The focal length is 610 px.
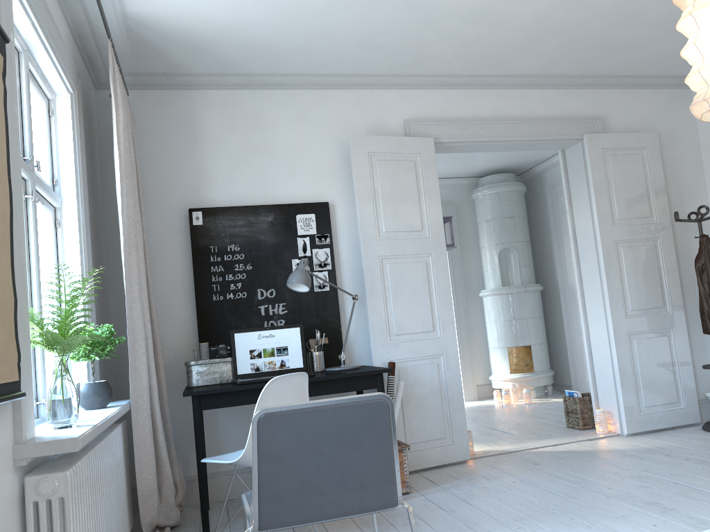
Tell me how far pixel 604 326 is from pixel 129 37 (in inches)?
154

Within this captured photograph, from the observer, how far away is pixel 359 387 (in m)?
3.52

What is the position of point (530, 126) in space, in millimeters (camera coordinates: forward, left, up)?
(4764, -1357, 1170)

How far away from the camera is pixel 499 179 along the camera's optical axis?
754 centimetres

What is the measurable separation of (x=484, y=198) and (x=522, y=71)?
298 cm

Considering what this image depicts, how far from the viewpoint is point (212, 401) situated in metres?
3.33

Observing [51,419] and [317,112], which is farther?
[317,112]

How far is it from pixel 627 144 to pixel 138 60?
3692 millimetres

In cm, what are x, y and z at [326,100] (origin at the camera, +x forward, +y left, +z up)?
(444, 21, 127)

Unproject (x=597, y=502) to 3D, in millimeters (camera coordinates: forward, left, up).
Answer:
(3128, -1233, -1147)

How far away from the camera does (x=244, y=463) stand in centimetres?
281

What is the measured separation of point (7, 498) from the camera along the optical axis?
1.74 meters

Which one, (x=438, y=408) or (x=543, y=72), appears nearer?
(x=438, y=408)

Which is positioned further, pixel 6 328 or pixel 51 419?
pixel 51 419

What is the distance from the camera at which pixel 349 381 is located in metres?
3.51

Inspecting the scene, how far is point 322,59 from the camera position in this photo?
13.5 feet

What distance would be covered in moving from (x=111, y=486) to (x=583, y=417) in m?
3.83

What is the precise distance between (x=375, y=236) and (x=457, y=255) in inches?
146

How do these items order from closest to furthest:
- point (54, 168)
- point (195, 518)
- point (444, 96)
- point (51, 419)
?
point (51, 419), point (54, 168), point (195, 518), point (444, 96)

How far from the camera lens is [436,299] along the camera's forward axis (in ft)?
14.3

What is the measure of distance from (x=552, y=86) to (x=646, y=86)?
873 mm

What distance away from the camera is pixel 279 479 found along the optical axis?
5.84 feet

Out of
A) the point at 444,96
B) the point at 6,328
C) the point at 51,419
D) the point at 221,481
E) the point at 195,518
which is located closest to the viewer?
the point at 6,328
